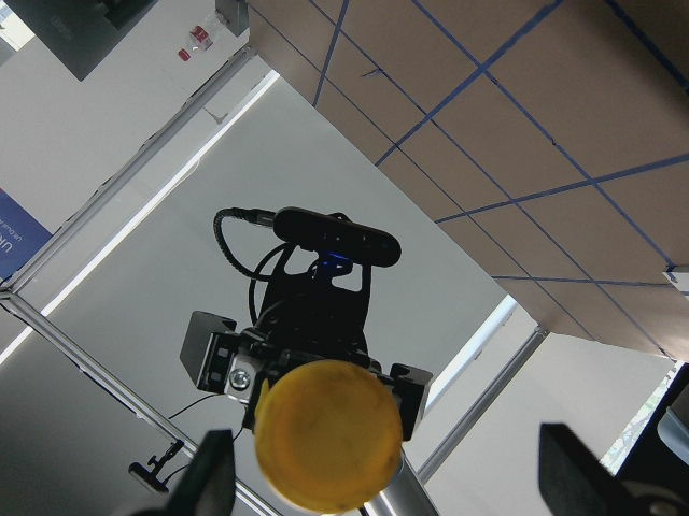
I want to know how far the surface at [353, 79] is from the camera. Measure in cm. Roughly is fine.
108 cm

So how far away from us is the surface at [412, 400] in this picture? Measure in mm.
259 mm

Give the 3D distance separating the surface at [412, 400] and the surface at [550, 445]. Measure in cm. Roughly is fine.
13 cm

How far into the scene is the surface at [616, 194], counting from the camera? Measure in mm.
741 mm

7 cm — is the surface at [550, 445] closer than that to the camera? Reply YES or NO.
NO

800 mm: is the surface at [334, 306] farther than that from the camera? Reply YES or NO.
NO

